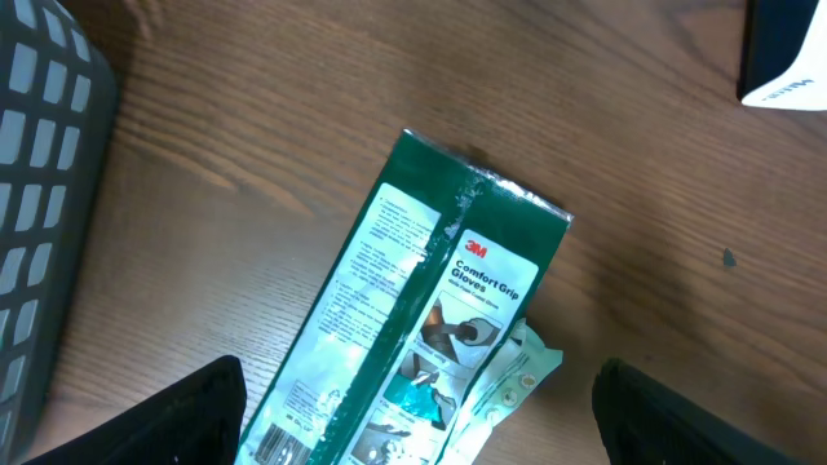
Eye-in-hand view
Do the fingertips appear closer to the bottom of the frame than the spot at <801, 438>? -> No.
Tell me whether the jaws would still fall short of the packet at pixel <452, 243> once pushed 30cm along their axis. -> No.
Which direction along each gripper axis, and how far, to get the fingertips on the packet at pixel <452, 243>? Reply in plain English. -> In the gripper frame, the offset from the fingertips to the packet at pixel <452, 243> is 2.6cm right, 6.6cm down and 19.4cm forward.
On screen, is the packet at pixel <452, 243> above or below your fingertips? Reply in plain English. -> In the image, the packet at pixel <452, 243> is above the fingertips.
